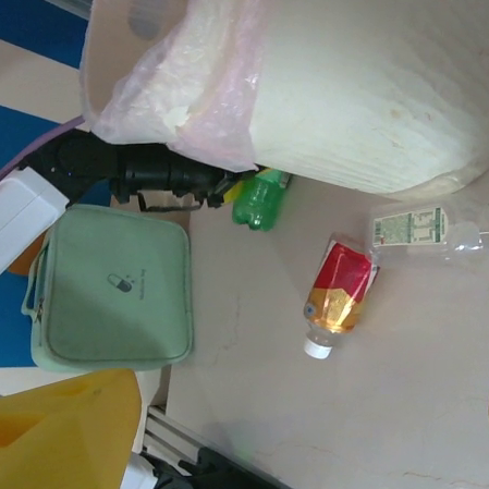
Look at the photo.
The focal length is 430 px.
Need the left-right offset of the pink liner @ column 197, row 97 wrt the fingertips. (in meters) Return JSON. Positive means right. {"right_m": -0.057}
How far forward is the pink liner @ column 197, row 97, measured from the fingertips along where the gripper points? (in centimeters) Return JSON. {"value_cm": 14.6}
